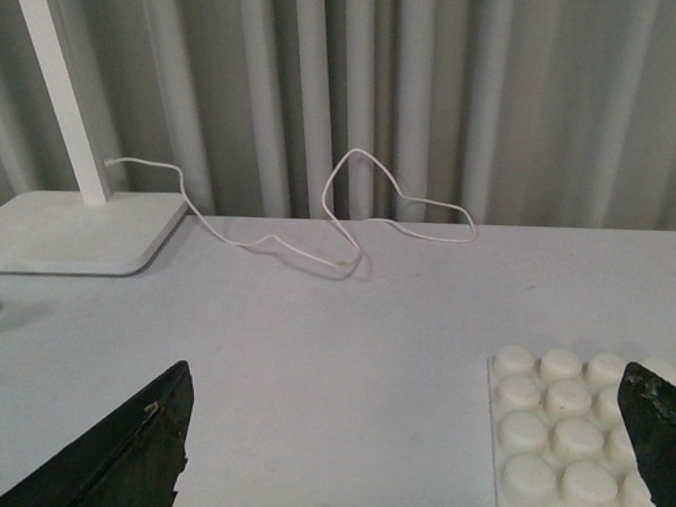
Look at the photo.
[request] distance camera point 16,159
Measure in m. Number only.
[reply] 0.661
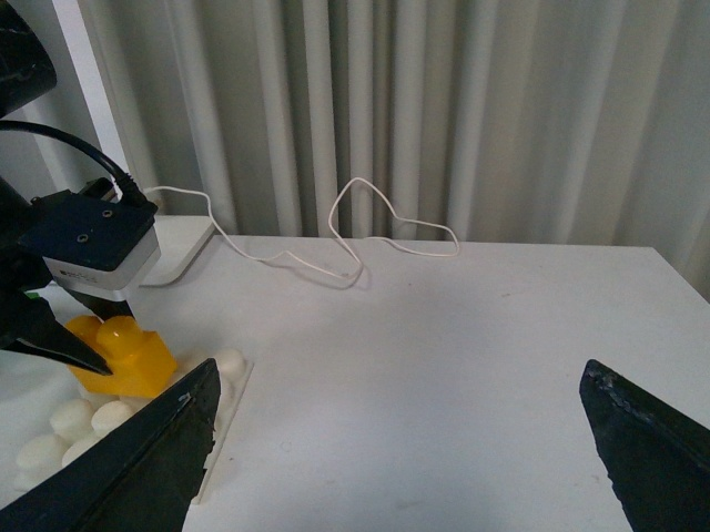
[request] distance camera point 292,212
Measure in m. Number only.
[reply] 0.619
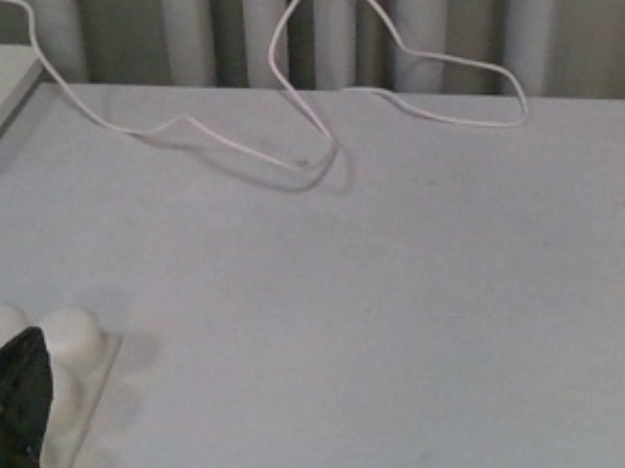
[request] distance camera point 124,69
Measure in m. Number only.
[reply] 0.656
